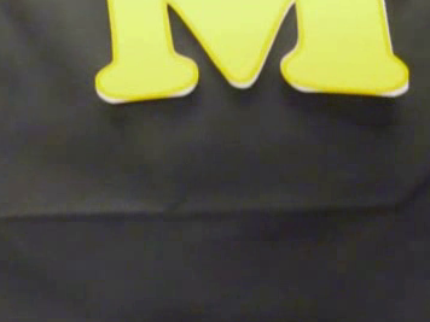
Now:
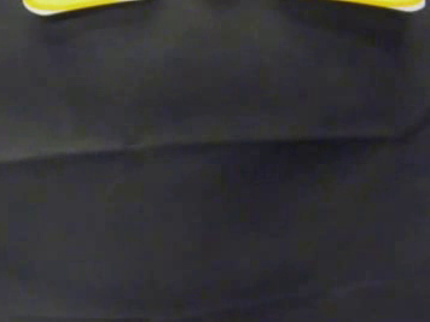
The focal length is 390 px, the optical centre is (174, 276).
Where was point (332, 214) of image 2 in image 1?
[327, 252]
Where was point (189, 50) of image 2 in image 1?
[227, 141]
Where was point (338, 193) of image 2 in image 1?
[330, 236]
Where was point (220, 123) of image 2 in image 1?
[246, 188]
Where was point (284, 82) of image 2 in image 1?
[286, 161]
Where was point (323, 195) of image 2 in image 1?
[318, 238]
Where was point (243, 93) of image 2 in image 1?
[260, 169]
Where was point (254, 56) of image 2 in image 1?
[267, 145]
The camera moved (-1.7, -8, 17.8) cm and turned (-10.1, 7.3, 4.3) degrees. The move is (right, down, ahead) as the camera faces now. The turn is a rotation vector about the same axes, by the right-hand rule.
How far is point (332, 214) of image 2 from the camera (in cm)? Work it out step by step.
Match in image 1: (327, 252)
Lens distortion: too large to triangulate
Estimated depth ≈ 39.3 cm
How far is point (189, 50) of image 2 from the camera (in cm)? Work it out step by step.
Match in image 1: (227, 141)
Lens distortion: too large to triangulate
Estimated depth ≈ 23.9 cm
